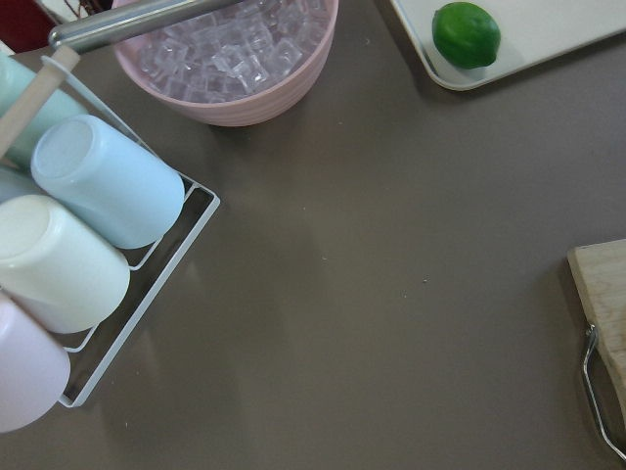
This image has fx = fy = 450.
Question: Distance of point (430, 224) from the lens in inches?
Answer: 16.0 inches

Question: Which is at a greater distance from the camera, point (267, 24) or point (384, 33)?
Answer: point (384, 33)

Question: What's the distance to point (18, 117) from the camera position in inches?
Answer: 11.0 inches

